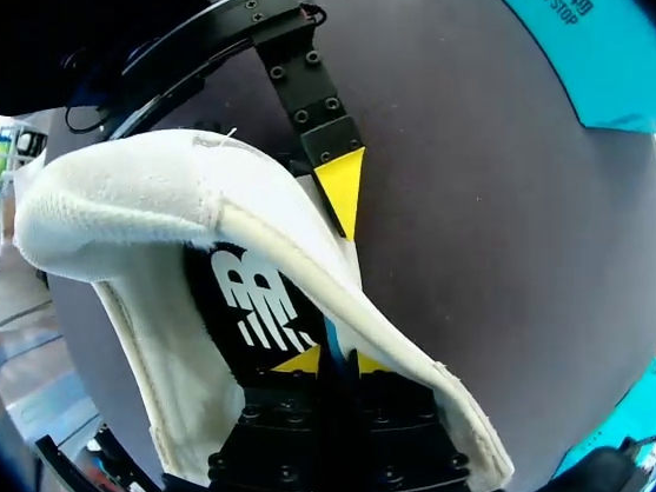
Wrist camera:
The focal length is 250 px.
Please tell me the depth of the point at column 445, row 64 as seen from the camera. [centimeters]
Somewhere near 11.7 cm.
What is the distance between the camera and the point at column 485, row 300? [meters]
That's 0.125 m.
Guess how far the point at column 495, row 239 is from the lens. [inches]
Its depth is about 4.8 in.
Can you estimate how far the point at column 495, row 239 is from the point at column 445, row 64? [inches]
Roughly 4.7 in.
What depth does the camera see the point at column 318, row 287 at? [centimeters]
Its depth is about 6.7 cm.
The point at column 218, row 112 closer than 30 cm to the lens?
yes
